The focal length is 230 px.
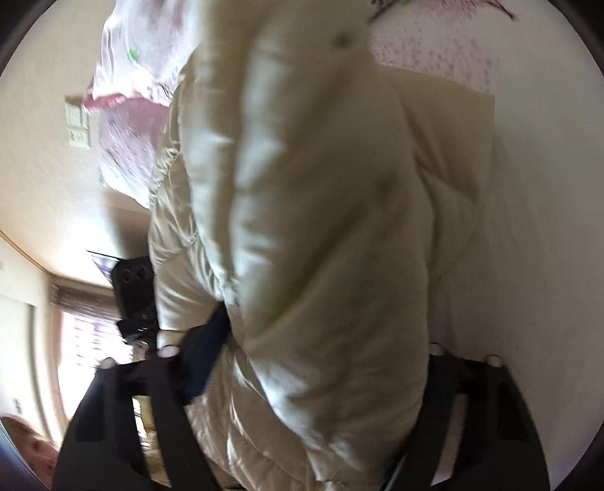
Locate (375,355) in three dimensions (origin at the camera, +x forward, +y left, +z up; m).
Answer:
(0.056, -0.020, -0.029)

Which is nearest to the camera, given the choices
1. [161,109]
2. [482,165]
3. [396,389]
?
[396,389]

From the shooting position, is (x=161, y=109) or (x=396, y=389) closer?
(x=396, y=389)

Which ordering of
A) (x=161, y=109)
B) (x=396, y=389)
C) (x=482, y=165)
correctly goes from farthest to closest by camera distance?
(x=161, y=109) → (x=482, y=165) → (x=396, y=389)

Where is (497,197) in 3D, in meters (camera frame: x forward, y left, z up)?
(0.071, -0.082, 0.021)

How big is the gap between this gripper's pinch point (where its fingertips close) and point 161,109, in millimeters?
372

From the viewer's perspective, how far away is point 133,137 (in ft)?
0.932

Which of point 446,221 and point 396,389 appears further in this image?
point 446,221

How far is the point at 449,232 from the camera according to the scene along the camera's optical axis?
0.263 ft

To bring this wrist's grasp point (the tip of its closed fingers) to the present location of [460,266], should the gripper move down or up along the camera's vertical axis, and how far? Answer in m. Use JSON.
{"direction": "up", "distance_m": 0.028}

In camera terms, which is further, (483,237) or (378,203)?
(483,237)

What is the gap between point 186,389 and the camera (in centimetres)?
6.6

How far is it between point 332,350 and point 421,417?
3.4 centimetres

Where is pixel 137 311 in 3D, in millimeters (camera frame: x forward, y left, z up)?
(218, 193, -74)

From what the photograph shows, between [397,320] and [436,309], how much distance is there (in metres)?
0.051

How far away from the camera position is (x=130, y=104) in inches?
9.57

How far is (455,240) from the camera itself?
0.081 meters

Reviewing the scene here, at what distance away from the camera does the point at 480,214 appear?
7.8cm

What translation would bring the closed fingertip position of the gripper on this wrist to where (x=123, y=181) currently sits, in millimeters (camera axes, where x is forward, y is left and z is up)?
(226, 361, 171)

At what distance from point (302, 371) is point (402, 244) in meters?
0.045

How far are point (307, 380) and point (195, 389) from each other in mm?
46

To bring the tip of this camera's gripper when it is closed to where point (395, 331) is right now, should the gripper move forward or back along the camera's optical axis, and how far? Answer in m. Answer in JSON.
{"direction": "back", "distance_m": 0.074}

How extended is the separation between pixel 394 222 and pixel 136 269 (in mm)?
299

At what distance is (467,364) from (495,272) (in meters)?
0.039

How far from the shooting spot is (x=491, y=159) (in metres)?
0.071

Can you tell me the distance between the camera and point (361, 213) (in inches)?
2.22

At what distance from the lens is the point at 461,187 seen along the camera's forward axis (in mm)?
78
